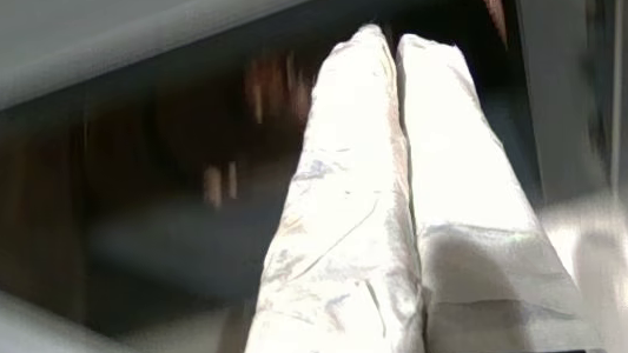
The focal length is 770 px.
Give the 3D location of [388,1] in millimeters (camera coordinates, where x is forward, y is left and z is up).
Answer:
(297, -30, 69)

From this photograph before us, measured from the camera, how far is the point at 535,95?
391 millimetres

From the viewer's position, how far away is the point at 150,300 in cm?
51.5

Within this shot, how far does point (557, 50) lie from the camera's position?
357mm

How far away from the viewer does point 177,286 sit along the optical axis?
51.0cm

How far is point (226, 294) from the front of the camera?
19.40 inches

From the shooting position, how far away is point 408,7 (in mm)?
299

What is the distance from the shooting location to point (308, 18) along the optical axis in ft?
0.976

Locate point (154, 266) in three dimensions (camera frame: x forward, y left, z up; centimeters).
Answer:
(51.1, 10.3, -5.8)

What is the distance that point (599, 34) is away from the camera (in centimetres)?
34.4

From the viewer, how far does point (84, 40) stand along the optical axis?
0.987ft
